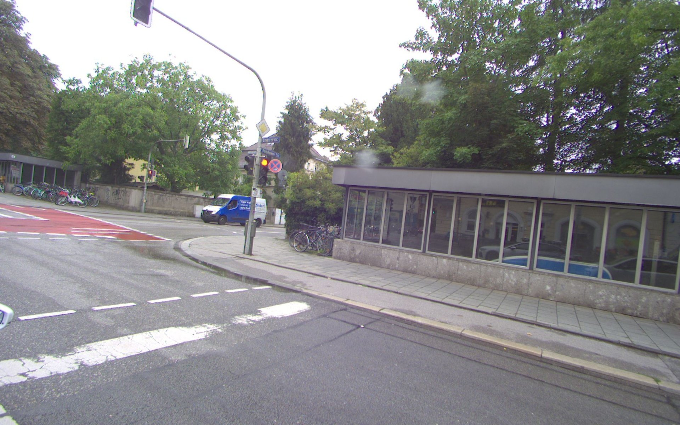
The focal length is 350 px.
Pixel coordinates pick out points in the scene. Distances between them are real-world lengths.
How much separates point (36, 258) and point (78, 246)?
80.9 inches

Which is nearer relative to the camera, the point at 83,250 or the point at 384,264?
the point at 83,250

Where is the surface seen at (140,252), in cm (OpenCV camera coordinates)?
(-546, 81, 950)

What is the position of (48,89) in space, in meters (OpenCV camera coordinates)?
(-32.65, -14.20, 38.95)

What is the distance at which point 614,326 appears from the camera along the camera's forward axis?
682cm

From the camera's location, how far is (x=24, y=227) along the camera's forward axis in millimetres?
11209

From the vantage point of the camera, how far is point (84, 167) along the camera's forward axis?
31900 mm

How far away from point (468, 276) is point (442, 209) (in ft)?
16.1

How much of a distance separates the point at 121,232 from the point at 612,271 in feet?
53.9

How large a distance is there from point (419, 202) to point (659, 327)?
8.66 meters

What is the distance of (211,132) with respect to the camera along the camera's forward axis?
31.7 meters

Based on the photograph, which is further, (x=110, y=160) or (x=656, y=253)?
(x=110, y=160)

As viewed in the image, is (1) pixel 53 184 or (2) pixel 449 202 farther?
(1) pixel 53 184

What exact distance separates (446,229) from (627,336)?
26.4ft

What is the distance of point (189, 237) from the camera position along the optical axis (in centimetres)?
1498

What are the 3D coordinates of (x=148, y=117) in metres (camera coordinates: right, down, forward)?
(-14.14, -7.35, 25.58)

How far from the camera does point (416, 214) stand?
1469 cm

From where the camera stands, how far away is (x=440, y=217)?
14131mm

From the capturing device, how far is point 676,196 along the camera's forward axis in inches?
282

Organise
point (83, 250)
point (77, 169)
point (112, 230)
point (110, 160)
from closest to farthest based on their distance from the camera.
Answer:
point (83, 250) → point (112, 230) → point (110, 160) → point (77, 169)

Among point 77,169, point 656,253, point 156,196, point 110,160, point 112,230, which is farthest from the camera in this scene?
point 77,169

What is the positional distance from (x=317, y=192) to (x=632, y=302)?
45.7 ft

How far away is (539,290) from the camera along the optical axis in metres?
8.80
